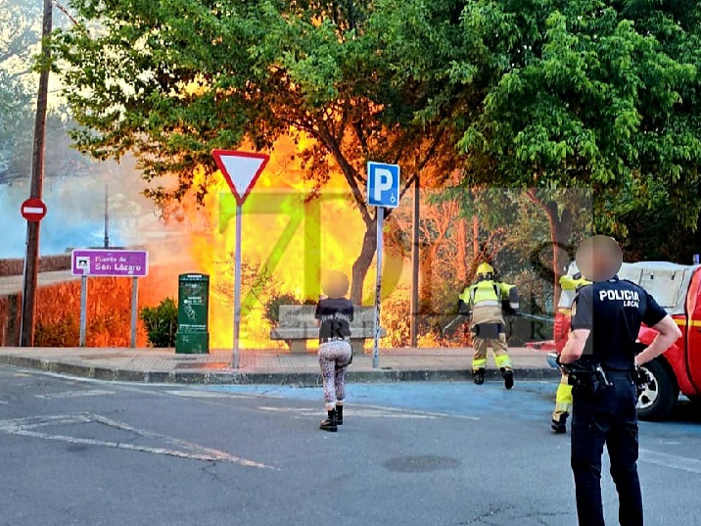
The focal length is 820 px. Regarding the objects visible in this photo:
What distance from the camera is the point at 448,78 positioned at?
44.2 feet

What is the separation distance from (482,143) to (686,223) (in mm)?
5003

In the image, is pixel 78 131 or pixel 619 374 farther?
pixel 78 131

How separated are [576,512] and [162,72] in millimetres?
13864

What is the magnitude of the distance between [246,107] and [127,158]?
52610mm

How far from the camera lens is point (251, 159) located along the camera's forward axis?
37.3ft

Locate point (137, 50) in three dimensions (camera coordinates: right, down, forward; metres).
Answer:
(-4.20, -4.21, 16.70)

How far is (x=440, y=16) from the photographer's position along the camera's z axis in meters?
13.4

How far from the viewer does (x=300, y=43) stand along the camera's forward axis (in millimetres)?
14394

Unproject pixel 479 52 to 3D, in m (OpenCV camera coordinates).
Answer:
(1.94, -3.17, 12.36)

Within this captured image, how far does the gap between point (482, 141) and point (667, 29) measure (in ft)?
11.0

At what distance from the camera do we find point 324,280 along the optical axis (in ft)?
27.0

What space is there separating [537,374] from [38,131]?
13.6 metres

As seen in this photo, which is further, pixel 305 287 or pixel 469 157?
pixel 305 287

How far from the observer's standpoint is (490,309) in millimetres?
10692

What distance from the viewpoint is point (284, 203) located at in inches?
986

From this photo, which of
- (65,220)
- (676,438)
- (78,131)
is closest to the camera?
(676,438)

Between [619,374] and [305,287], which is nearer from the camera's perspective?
[619,374]

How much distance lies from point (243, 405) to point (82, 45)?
10.4m

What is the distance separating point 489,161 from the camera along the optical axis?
13625 millimetres

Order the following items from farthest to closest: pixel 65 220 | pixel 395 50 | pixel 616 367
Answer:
pixel 65 220, pixel 395 50, pixel 616 367

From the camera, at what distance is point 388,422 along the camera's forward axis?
823 centimetres

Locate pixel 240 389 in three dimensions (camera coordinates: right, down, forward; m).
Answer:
(-1.39, 1.60, 10.54)
